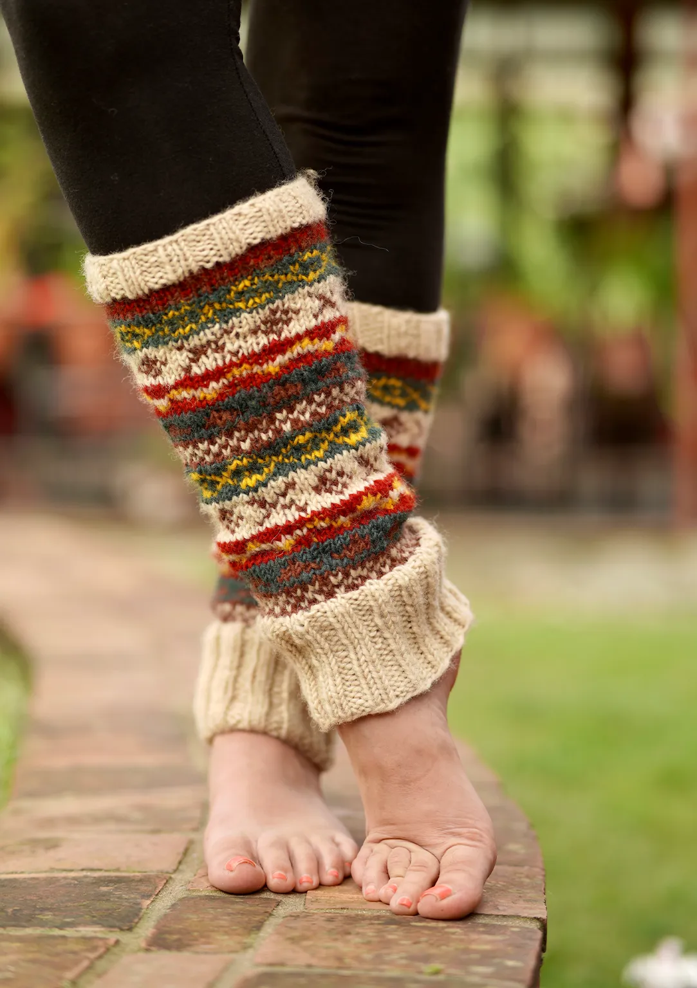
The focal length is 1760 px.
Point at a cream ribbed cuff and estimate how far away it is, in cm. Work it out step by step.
Location: (203, 242)
Edge pixels: (88, 289), (317, 197)
Size in the image = sqrt((317 - 88)^2 + (289 - 197)^2) = 247 px
Actual size ≈ 15.5 cm
Distance from the camera = focal length * actual size / size in the image = 1760 * 15.5 / 247 = 110.4 cm
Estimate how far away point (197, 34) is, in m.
1.10
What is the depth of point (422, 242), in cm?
131.3
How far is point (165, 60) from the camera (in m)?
1.09
